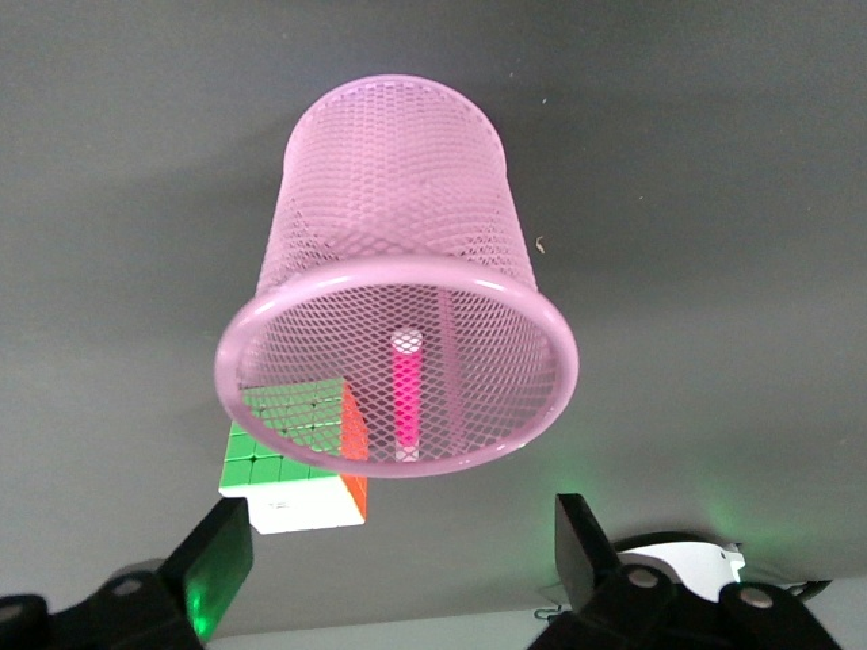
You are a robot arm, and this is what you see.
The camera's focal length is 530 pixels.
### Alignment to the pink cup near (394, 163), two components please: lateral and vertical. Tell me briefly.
The offset is 0.0 cm to the left and 10.7 cm up.

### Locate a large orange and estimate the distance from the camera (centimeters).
This image doesn't seem to have a large orange in it.

